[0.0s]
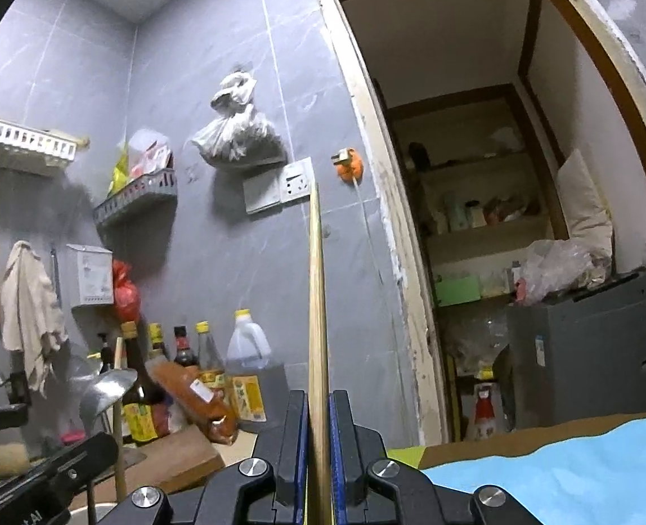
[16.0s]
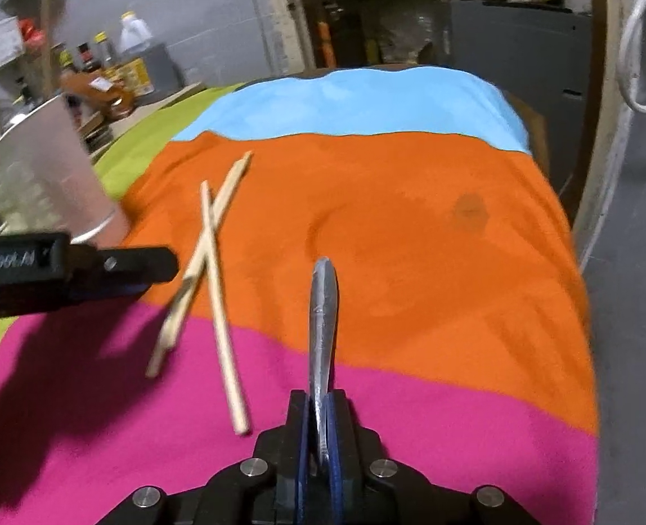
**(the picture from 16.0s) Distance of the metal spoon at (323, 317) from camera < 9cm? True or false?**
false

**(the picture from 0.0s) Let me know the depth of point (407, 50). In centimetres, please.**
167.2cm

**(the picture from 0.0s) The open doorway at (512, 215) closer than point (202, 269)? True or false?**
false

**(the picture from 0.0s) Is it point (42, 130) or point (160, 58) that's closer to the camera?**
point (42, 130)

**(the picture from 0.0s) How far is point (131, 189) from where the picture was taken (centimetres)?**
76.7cm

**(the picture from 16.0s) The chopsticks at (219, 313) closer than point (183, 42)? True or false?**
true

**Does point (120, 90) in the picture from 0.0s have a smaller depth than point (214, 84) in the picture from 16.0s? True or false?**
false

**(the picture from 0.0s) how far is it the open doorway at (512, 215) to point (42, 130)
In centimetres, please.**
204.9cm

